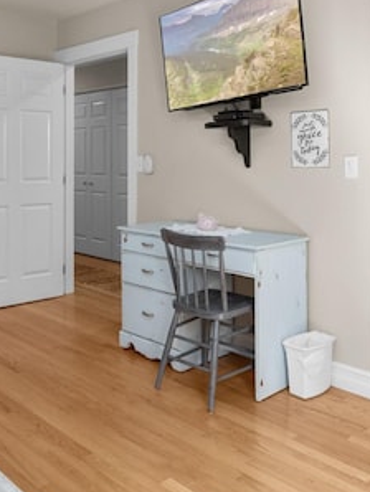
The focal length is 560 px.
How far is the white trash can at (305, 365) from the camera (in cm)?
292.0
